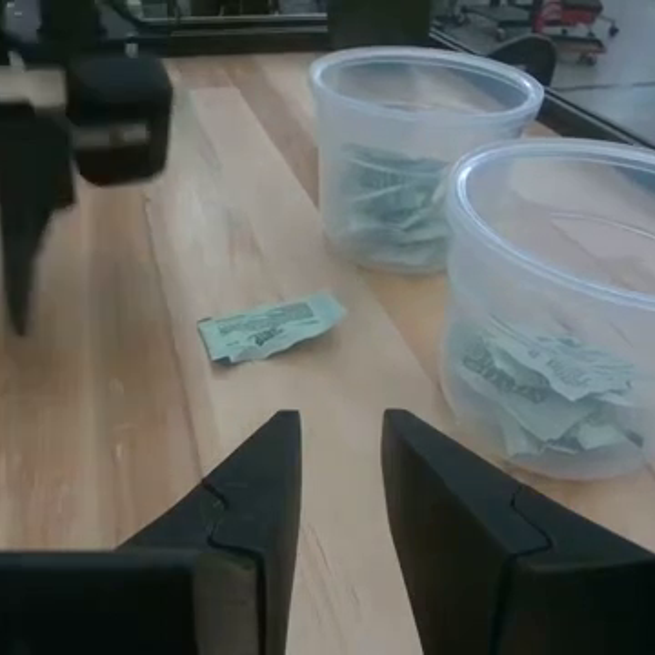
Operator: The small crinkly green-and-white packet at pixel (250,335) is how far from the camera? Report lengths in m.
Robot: 0.260 metres.
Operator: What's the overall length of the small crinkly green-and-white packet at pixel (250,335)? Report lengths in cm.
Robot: 6.5 centimetres.
